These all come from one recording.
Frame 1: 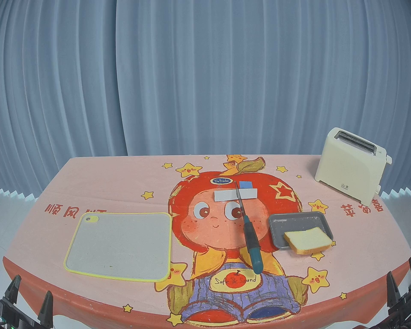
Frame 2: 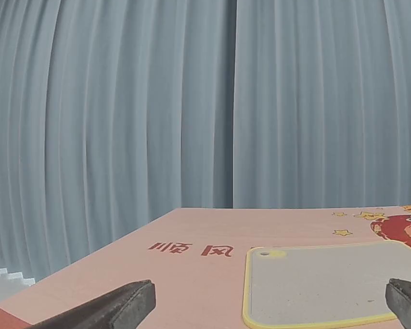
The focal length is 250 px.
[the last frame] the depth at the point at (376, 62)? 985 millimetres
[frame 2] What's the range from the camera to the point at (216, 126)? 1161 millimetres
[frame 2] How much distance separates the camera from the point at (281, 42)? 1098 millimetres
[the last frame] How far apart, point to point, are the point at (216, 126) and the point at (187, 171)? 258 millimetres
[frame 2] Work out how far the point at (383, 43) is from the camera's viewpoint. 972 millimetres
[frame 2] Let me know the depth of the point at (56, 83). 1472 millimetres
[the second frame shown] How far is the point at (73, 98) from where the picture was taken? 1430 millimetres
